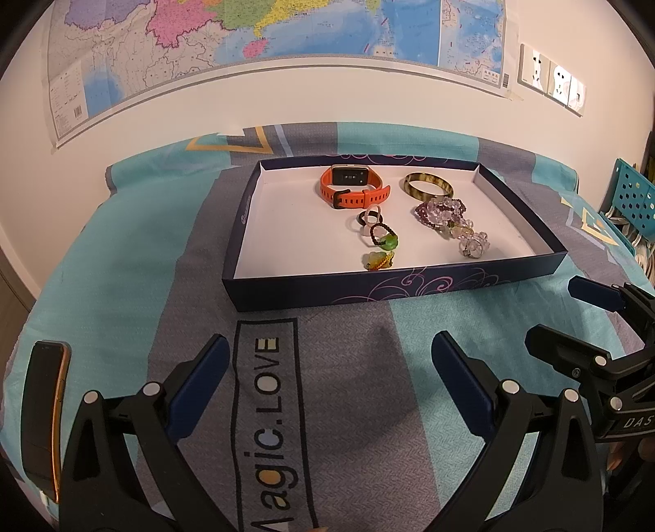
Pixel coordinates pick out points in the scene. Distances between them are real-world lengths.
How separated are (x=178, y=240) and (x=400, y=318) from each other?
21.0cm

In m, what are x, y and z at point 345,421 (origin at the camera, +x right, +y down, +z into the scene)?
(0.008, 0.082, 0.113)

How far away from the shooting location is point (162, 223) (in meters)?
0.236

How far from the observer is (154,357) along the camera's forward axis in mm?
129

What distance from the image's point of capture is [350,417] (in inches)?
4.50

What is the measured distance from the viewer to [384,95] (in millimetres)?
318

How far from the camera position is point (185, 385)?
6.7cm

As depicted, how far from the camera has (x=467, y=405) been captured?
68mm

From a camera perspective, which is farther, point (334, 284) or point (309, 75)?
point (309, 75)

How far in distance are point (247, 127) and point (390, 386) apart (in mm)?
387

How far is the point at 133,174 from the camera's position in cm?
32.5

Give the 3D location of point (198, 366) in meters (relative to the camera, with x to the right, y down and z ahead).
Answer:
(-0.048, 0.038, 0.078)

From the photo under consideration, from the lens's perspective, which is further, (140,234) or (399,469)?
(140,234)

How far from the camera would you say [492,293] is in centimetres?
17.1

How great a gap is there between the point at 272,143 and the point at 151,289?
0.274 meters

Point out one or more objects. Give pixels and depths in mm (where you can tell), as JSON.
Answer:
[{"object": "orange watch", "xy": [353, 190]}, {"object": "dark blue tray", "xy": [392, 282], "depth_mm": 153}, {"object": "amber charm", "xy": [377, 260], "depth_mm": 181}, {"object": "brown bangle", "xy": [428, 185]}, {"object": "phone", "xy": [42, 413]}]

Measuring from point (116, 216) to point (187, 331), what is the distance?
0.850 ft
